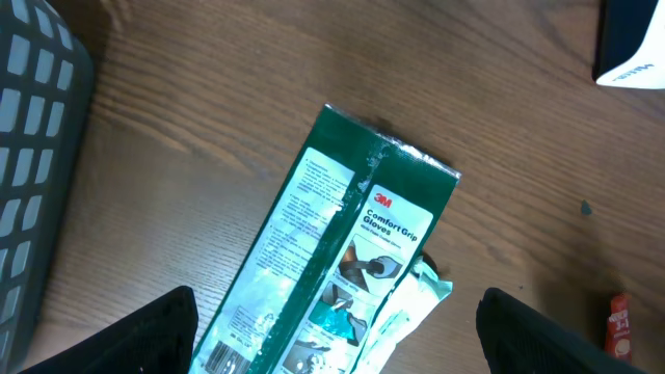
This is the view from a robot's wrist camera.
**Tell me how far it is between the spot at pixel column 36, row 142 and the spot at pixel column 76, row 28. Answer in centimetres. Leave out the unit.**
12.7

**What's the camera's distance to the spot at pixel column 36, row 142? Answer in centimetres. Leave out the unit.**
23.8

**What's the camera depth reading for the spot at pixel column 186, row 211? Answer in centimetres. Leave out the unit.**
31.2

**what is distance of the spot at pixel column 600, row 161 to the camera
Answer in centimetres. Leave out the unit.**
33.9

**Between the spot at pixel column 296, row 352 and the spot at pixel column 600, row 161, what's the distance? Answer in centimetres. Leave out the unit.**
35.1

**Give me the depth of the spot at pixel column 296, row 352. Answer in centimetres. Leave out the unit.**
29.5

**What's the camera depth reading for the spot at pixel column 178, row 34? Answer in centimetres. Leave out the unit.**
30.5

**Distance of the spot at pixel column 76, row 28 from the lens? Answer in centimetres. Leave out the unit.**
29.8

